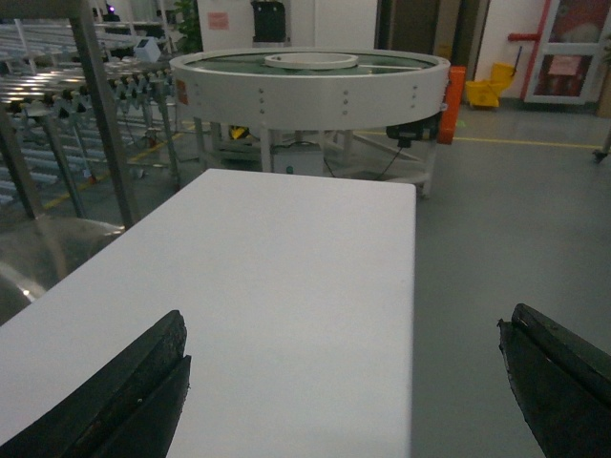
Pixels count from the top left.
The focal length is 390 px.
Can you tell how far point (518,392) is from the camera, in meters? Approx. 0.094 m.
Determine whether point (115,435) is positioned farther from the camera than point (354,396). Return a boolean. False
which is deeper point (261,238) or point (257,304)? Point (261,238).
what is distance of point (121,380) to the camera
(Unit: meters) Approx. 0.073 m.
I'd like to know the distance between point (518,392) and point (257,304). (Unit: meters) Approx. 0.434 m.
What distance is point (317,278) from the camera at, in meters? Approx. 0.559 m.
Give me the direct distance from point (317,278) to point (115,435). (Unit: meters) Approx. 0.491 m.
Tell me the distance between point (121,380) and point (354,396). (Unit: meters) Approx. 0.339 m.
